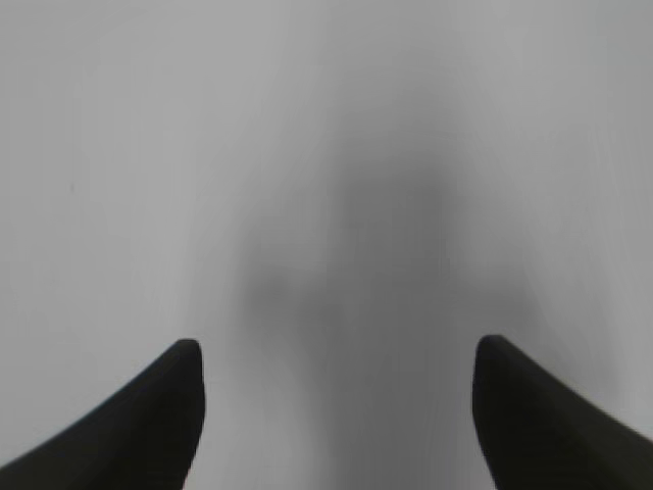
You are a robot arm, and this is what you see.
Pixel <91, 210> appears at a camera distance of 0.253 meters.
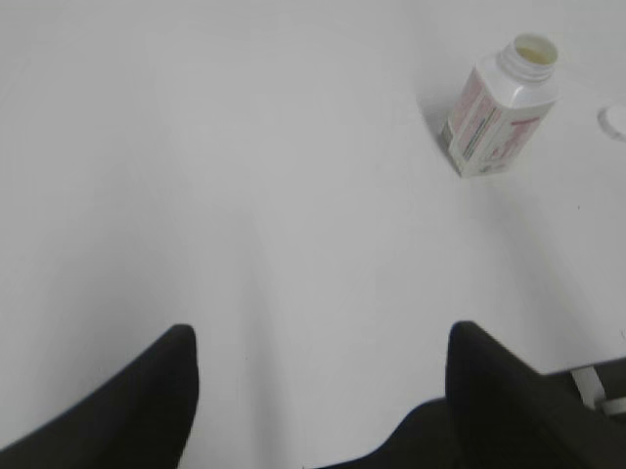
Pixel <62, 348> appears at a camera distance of 0.316 meters.
